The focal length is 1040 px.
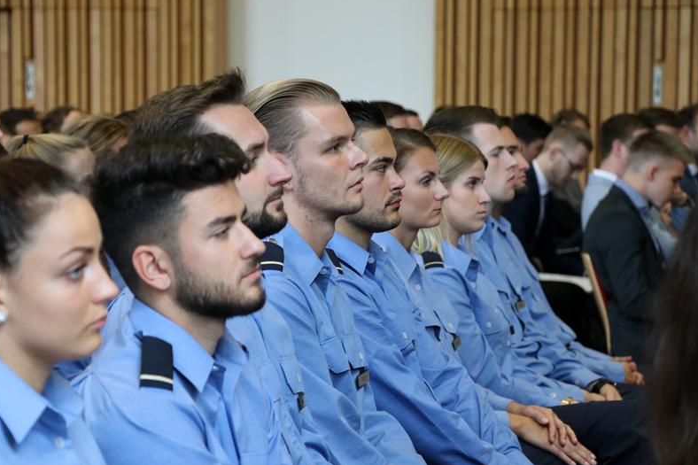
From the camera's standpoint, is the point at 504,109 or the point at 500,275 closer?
the point at 500,275

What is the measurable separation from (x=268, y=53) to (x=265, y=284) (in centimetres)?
794

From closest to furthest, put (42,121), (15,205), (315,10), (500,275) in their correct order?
(15,205)
(500,275)
(42,121)
(315,10)

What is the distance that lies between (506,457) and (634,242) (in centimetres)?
240

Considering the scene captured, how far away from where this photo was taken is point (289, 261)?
8.71 ft

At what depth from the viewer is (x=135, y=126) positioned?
2.62 m

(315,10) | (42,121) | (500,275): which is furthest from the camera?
(315,10)

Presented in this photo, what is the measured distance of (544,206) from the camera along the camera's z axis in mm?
6962

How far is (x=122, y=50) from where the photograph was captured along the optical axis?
33.9ft

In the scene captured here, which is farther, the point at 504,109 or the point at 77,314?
the point at 504,109

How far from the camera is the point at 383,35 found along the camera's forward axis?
399 inches

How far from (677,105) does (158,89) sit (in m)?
5.07

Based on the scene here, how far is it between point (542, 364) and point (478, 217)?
2.32 ft

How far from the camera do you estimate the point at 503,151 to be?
190 inches

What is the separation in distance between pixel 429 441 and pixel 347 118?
3.18ft

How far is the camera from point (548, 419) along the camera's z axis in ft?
11.2

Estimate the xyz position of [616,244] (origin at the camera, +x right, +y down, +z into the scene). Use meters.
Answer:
(1.35, 0.06, 5.25)

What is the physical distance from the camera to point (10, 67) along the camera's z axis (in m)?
10.3

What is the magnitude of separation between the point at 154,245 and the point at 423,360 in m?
1.49

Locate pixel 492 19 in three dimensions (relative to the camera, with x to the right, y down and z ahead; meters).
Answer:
(1.40, -2.09, 10.17)

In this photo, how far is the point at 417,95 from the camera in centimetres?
1020

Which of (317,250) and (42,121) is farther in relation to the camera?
(42,121)

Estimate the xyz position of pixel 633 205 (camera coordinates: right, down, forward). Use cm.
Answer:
(149, -14, 542)
